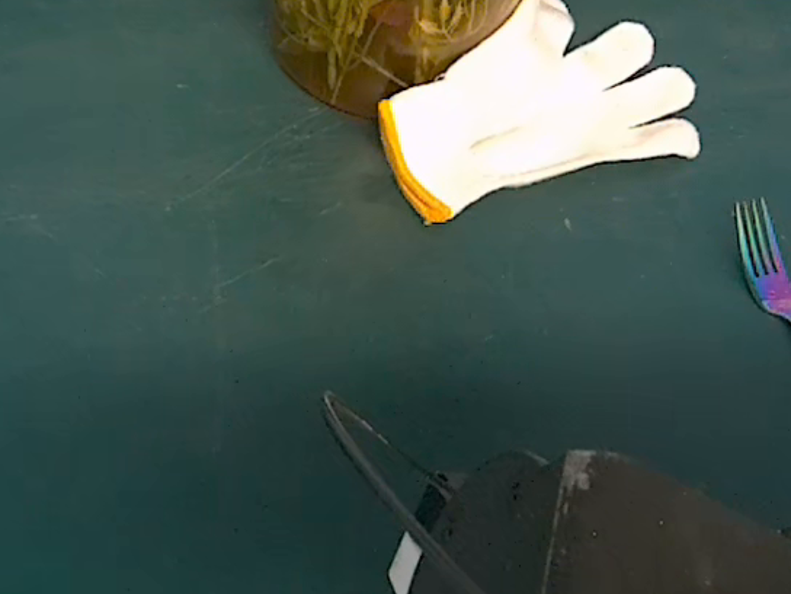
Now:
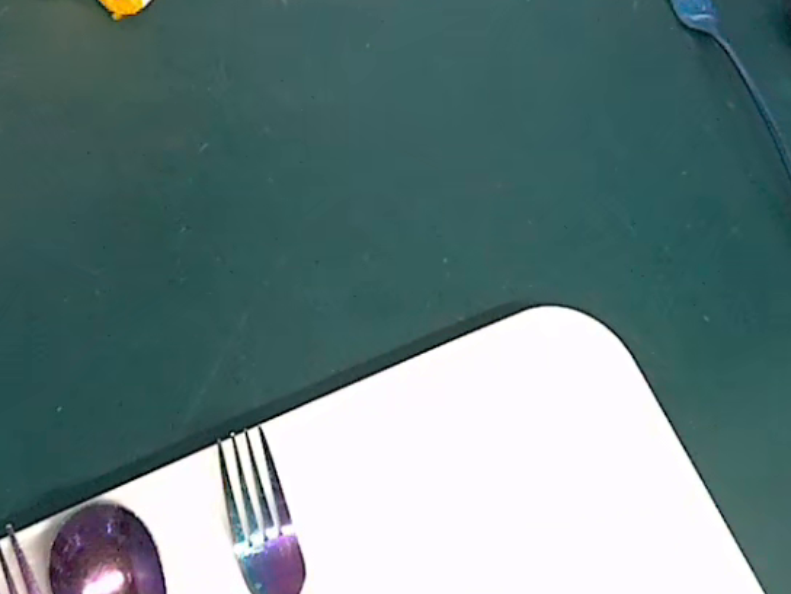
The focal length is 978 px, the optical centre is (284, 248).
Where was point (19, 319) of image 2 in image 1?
[322, 449]
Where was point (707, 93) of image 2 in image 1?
out of view
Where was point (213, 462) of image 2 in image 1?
out of view
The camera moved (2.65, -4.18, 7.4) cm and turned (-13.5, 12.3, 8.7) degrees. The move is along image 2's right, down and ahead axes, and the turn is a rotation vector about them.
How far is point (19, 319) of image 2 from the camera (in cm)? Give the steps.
In image 1: (322, 449)
Lens distortion: small, but non-square pixels can throw off triangulation
Depth by eye ~ 37.3 cm
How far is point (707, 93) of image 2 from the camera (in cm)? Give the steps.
In image 1: out of view, so can't triangulate
Depth by eye ~ 48.0 cm
